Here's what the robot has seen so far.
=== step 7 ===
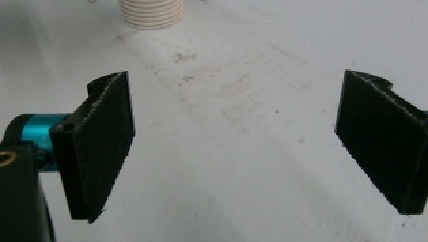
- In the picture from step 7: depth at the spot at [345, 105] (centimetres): 11.0
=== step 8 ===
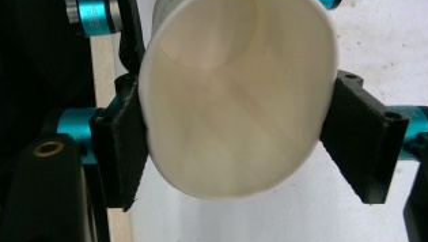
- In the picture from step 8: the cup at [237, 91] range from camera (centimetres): 13.5
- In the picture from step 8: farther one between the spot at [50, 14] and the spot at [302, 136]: spot at [50, 14]
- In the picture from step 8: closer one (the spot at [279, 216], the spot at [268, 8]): spot at [268, 8]
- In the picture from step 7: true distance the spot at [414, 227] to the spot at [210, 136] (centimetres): 14.1
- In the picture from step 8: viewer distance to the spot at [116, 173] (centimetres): 7.4
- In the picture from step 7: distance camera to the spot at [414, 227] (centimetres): 18.1
